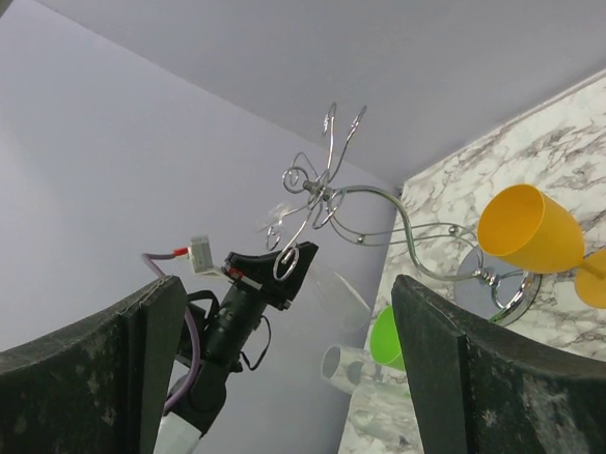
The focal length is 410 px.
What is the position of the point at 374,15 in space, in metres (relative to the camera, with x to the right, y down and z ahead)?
(0.112, -0.336, 0.645)

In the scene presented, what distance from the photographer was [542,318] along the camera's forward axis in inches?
20.64

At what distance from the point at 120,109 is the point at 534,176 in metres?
0.792

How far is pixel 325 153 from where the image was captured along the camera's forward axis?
1.020 meters

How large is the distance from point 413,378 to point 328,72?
74.7 cm

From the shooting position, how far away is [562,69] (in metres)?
0.639

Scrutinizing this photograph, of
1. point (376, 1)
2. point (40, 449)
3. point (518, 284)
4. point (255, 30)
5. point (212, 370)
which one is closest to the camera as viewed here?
point (40, 449)

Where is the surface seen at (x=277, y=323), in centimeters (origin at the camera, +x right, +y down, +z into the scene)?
(-5.4, 20.5, 85.7)

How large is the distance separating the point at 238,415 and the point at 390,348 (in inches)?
15.55

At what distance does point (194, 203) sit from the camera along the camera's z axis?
33.67 inches

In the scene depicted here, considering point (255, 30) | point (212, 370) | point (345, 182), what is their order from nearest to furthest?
point (212, 370) → point (255, 30) → point (345, 182)

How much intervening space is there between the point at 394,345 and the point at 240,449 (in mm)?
422

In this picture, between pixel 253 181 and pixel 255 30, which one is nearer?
pixel 255 30

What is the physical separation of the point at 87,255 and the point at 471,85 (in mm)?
761

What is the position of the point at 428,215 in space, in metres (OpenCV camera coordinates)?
(0.267, -0.025, 0.870)

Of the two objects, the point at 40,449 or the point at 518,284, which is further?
the point at 518,284

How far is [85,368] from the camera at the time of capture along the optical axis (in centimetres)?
8.1

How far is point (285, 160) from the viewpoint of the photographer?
0.970m

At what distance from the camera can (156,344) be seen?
4.71 inches

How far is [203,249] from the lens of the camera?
20.08 inches

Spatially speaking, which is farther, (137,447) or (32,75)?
(32,75)

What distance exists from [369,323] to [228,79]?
0.624 meters

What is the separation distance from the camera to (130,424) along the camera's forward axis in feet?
0.332
